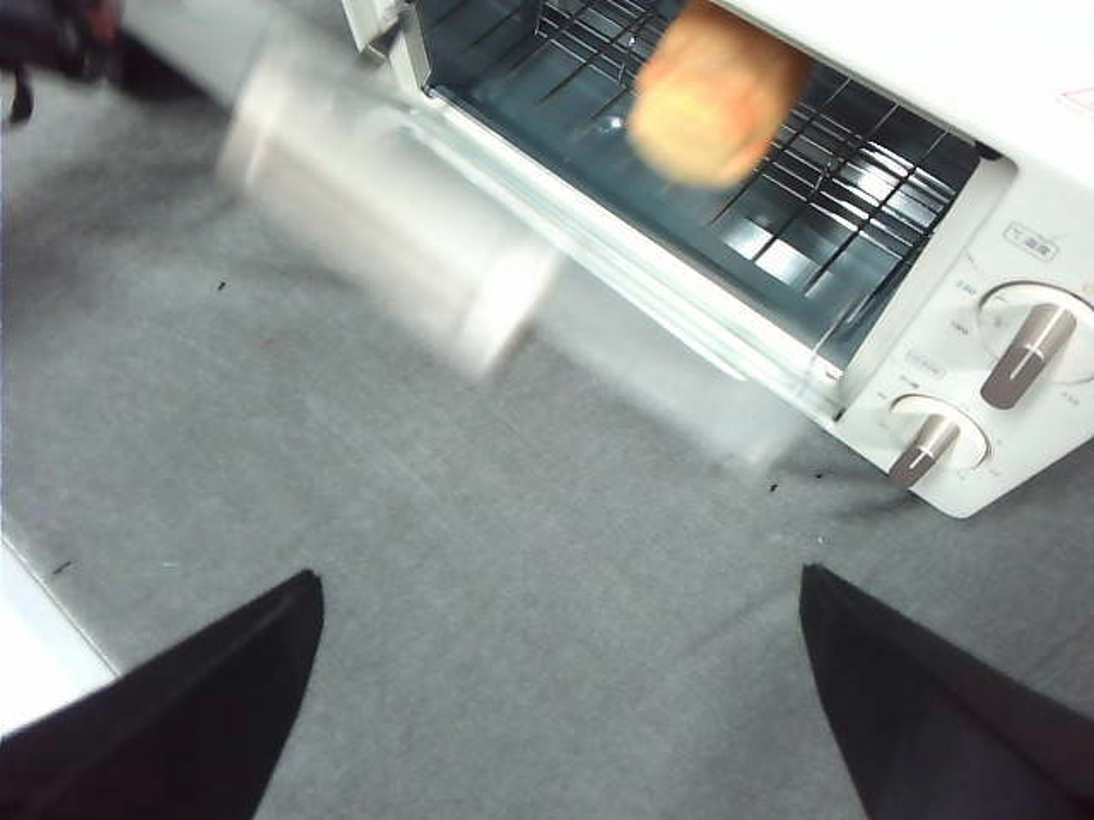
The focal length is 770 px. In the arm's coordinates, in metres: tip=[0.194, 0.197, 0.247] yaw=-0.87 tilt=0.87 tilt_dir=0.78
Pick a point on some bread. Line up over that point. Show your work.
Bread: pixel (720, 84)
Where the gripper would land: (605, 735)
Offset right in the picture ≈ 0.047 m
Offset up in the picture ≈ 0.189 m
Picture right, in the arm's axes = (cos(yaw), sin(yaw)) = (cos(-0.87), sin(-0.87)) = (0.645, -0.764)
Picture up, in the arm's axes = (-sin(yaw), cos(yaw)) = (0.764, 0.645)
Move = offset right × picture right + offset up × picture up = 0.047 × (0.645, -0.764) + 0.189 × (0.764, 0.645) = (0.175, 0.086) m
Target = tip + move = (0.194, 0.197) + (0.175, 0.086) = (0.369, 0.283) m
Length of the move = √(0.175² + 0.086²) = 0.195 m
Lined up before the move (within 0.02 m)? 0.195 ≥ 0.02, so no
